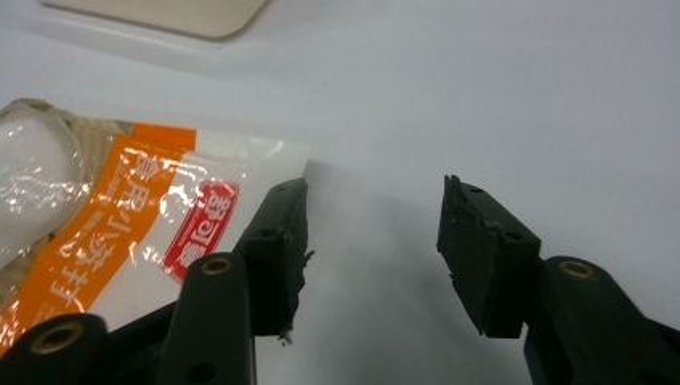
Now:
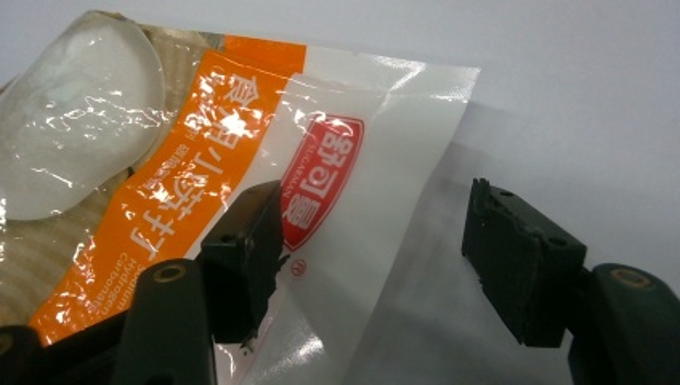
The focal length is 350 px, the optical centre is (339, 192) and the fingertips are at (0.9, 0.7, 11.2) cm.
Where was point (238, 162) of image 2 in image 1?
[143, 222]
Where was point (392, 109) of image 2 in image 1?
[256, 174]
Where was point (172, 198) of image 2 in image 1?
[87, 254]
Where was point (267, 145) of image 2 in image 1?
[166, 207]
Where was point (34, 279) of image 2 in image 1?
out of view
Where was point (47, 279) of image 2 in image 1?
out of view
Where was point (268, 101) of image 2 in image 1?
[166, 174]
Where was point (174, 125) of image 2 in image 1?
[90, 196]
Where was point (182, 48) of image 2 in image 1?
[97, 134]
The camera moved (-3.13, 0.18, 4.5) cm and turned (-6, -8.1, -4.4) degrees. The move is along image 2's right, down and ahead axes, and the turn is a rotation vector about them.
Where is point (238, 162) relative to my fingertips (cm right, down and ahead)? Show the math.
Same point in image 1: (143, 222)
Lens distortion: small
Without the rotation = (143, 222) rotated by (6, 8.1, 4.4) degrees = (204, 172)
Parallax in x = 204 - 238 = -34 px
Pixels from centre = 204 - 339 = -135 px
Depth = (focal length * move right - pixels from centre * move ahead) / parallax = (350 * (-3.13) - (-135) * 4.5) / (-34) = (-1095.5 - (-607.5)) / (-34) = -488 / (-34) = 14.4 cm
Right of the camera = (x - centre x) * depth / focal length = (238 - 339) * 14.4 / 350 = -4.2 cm
Down from the camera = (y - centre y) * depth / focal length = (162 - 192) * 14.4 / 350 = -1.2 cm
Offset = (right, down, depth) - fingertips = (-4.2, -1.2, 14.4) - (0.9, 0.7, 11.2) = (-5.1, -1.9, 3.2) cm
Is that point where the fingertips would close? no
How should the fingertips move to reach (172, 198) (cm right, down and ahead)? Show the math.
Same point in image 1: (87, 254)
Lens distortion: small, but the point shifts too little to triangulate reliably
Depth: about 13.5 cm
Right of the camera = (x - centre x) * depth / focal length = (172 - 339) * 13.5 / 350 = -6.4 cm
Down from the camera = (y - centre y) * depth / focal length = (198 - 192) * 13.5 / 350 = 0.2 cm
Offset = (right, down, depth) - fingertips = (-6.4, 0.2, 13.5) - (0.9, 0.7, 11.2) = (-7.3, -0.5, 2.3) cm
Is that point where the fingertips would close? no
